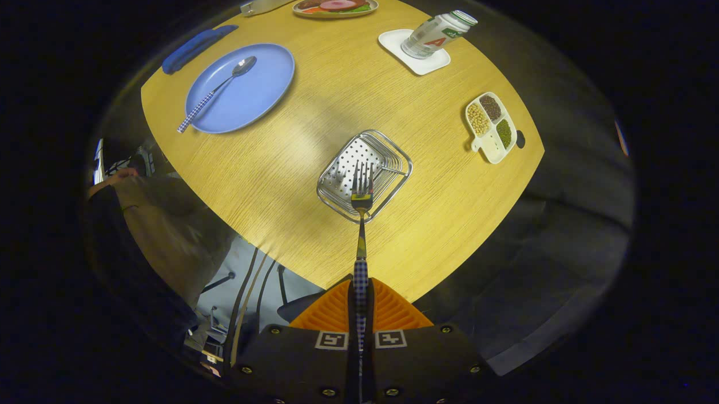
1. Of the round blue plate at (261, 95) and the white divided dish at (491, 128), which has the smaller depth?
round blue plate
2. Of the round wooden table at (346, 92) and point (488, 223), which has the smaller depth?
round wooden table at (346, 92)
3. Of point (440, 232) and point (413, 323), which has the smaller depth?
point (413, 323)
4. Of point (360, 145) and point (242, 273), which has the smaller depth?
point (360, 145)
5. depth of point (423, 115)
Report lengths in mm. Just the number.
293
6. How far is the white divided dish at (491, 128) from the round wooden table at (346, 92) (mm)? Just the number.
315
